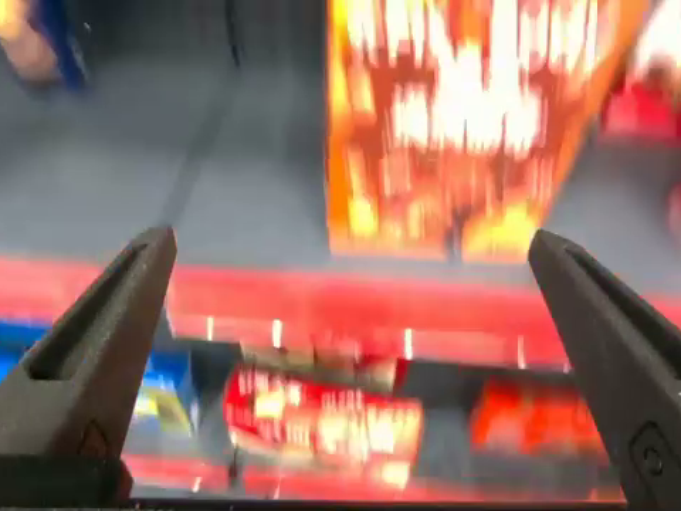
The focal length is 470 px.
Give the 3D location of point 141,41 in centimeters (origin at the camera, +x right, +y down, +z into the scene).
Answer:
(-20.2, -21.6, 45.3)

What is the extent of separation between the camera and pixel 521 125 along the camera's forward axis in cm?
23.5

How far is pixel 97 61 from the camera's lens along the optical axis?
0.453m

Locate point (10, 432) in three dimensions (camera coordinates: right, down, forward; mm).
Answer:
(-46, 25, 62)

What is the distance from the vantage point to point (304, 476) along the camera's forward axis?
569 millimetres

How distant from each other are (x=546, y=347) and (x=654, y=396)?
23.6 cm

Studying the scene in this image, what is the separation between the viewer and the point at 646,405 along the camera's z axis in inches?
3.09

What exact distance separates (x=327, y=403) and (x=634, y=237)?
34.3 cm

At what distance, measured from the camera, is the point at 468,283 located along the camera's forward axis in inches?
11.34

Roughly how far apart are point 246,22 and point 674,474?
1.521 ft

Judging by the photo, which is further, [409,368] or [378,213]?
[409,368]

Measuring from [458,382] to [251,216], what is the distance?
463mm

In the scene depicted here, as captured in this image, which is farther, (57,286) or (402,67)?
(57,286)

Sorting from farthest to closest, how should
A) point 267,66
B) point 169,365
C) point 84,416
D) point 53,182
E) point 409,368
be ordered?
point 409,368 → point 169,365 → point 267,66 → point 53,182 → point 84,416

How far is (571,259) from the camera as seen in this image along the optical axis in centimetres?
10.7

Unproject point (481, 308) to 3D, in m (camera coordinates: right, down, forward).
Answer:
(0.086, 0.033, 0.287)

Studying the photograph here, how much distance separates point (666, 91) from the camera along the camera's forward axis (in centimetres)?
37.5

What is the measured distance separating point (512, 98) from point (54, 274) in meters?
0.284

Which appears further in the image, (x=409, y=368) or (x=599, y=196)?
(x=409, y=368)

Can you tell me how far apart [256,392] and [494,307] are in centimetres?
32.8

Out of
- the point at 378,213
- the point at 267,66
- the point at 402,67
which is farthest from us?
the point at 267,66

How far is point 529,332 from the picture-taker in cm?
29.3

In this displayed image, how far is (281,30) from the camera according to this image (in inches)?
17.11
